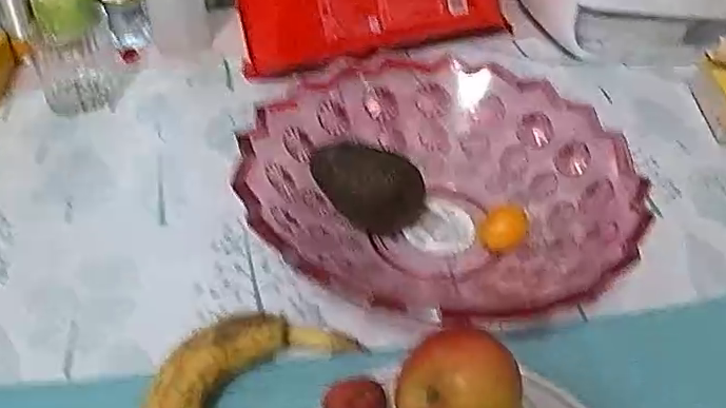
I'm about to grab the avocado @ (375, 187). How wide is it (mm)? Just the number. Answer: 54
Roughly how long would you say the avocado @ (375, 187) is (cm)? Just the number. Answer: 8.0
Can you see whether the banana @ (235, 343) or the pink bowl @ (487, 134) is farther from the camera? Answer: pink bowl
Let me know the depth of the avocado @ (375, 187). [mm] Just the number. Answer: 410
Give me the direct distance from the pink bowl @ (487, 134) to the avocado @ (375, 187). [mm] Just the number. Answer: 135
